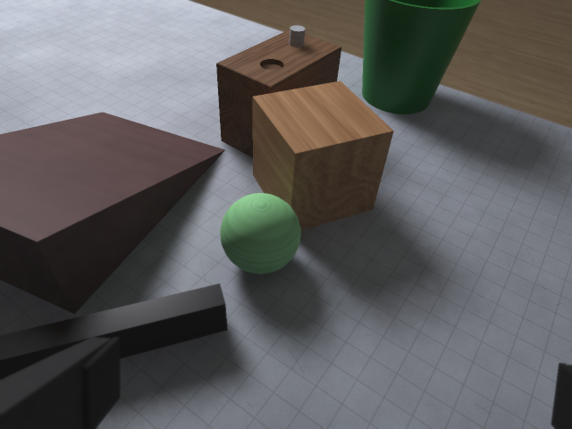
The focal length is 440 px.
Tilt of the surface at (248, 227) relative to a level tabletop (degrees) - 38 deg
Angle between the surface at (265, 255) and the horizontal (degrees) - 74 deg
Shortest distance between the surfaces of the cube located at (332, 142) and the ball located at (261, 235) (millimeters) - 5 mm
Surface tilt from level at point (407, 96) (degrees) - 82 deg
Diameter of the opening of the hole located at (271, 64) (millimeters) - 16 mm
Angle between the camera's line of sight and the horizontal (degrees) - 44 deg
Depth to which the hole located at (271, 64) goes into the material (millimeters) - 4 mm
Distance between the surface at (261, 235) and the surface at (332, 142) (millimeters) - 63 mm
